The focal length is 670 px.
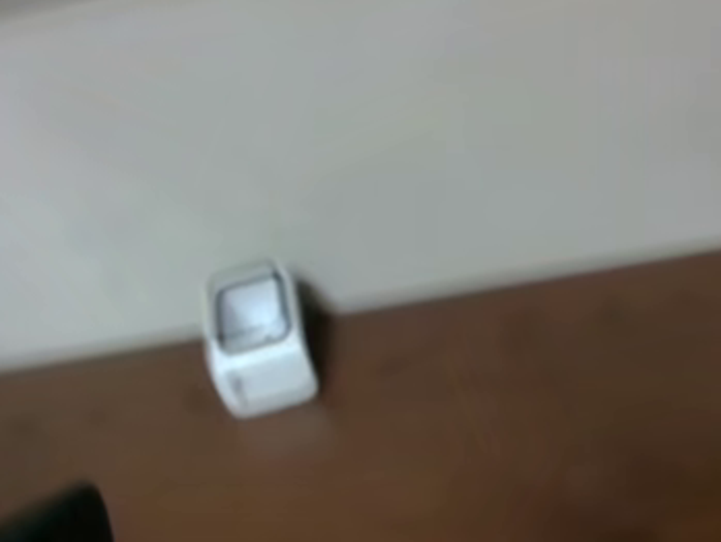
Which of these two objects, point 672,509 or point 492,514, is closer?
point 672,509

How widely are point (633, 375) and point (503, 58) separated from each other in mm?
297

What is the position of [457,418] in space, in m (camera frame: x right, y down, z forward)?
(0.086, 0.129, 0.574)

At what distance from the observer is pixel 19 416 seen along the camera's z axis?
75.5cm

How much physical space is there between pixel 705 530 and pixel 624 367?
16.9 centimetres

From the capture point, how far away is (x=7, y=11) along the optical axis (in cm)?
60.4

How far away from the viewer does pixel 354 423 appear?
606mm

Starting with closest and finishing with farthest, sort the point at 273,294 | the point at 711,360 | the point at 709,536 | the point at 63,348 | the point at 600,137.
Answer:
the point at 709,536 → the point at 711,360 → the point at 600,137 → the point at 273,294 → the point at 63,348

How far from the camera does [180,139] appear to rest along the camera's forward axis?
649 mm

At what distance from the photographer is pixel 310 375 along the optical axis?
63.3cm

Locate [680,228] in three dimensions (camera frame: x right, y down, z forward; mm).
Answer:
(327, -44, 651)

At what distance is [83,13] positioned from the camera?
59.3cm

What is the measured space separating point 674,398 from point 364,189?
1.117ft

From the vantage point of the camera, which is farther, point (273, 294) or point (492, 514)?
point (273, 294)

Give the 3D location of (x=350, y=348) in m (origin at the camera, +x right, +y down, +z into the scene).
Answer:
(-0.008, 0.080, 0.694)

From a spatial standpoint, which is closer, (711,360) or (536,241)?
(711,360)

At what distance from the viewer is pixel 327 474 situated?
566 millimetres

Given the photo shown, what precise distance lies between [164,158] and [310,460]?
313 mm

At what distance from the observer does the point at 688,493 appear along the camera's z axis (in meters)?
0.451

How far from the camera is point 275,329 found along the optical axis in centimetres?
64.3

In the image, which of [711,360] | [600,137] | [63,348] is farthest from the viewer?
[63,348]

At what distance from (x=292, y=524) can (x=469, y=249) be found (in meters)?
0.318

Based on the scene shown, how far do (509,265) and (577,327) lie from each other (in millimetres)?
106
